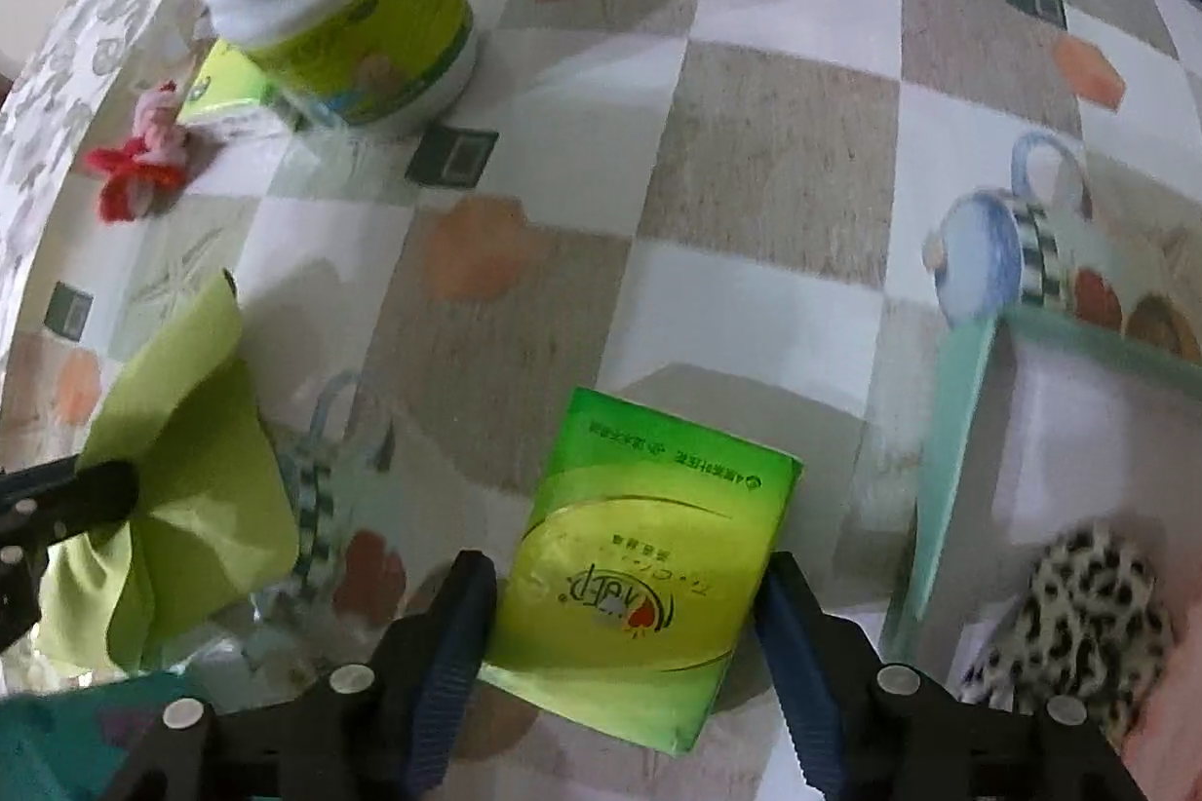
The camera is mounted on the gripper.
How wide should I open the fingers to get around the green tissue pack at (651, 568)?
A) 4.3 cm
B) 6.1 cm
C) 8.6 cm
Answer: A) 4.3 cm
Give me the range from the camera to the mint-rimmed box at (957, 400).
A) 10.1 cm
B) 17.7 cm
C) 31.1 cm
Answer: A) 10.1 cm
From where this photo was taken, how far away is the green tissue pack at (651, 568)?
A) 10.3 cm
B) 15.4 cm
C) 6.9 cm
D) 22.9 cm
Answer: A) 10.3 cm
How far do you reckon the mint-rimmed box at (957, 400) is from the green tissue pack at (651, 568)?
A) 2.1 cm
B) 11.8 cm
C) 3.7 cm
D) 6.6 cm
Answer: D) 6.6 cm
